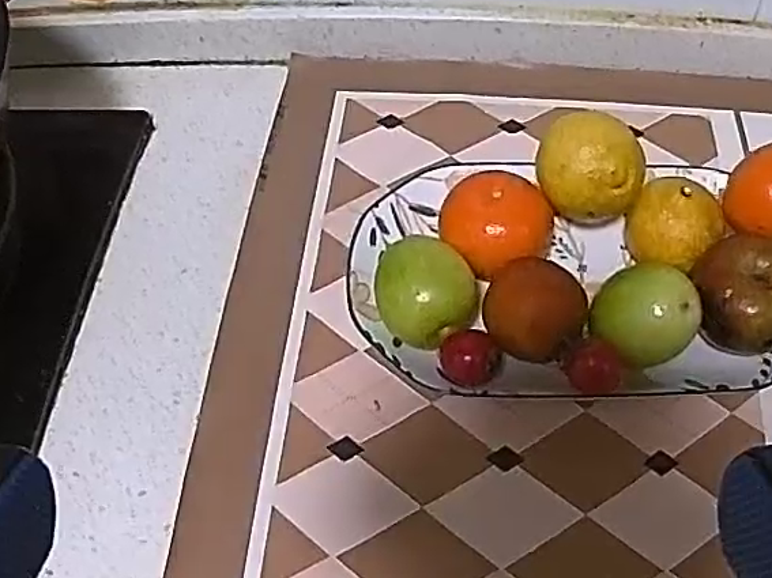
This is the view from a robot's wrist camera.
Tap the brown russet fruit at pixel x=748, y=291 on its right side, camera view. Does the brown russet fruit at pixel x=748, y=291 end up closer or farther, relative to the reddish-brown fruit at pixel x=534, y=306? closer
If the picture were rotated 90 degrees clockwise, would the brown russet fruit at pixel x=748, y=291 appear below or above the yellow lemon? below
Would denying that the yellow lemon is to the left of the green apple be a mistake? no
In top-left-origin pixel coordinates, would checking whether the y of the yellow lemon is below the y of the green apple numerically return true? yes
If you swept your eyes down from the top edge of the picture, which of the yellow lemon or the green apple would you come to first? the yellow lemon
